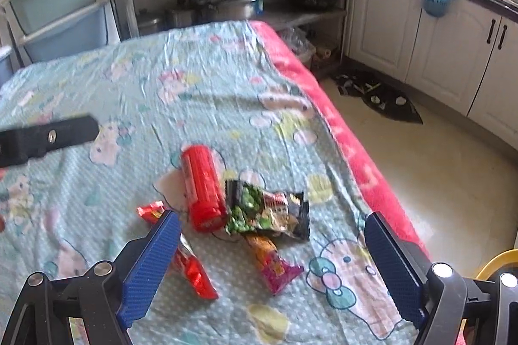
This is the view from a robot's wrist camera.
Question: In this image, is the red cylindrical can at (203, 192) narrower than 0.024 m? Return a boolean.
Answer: false

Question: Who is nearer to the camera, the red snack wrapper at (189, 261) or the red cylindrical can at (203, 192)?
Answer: the red snack wrapper

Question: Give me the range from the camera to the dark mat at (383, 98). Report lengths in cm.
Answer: 137.8 cm

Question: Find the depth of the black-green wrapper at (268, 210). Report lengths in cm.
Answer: 22.7 cm

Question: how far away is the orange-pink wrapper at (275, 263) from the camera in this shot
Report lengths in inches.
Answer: 7.4 in

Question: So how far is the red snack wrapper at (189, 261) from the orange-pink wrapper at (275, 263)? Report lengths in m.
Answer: 0.067 m

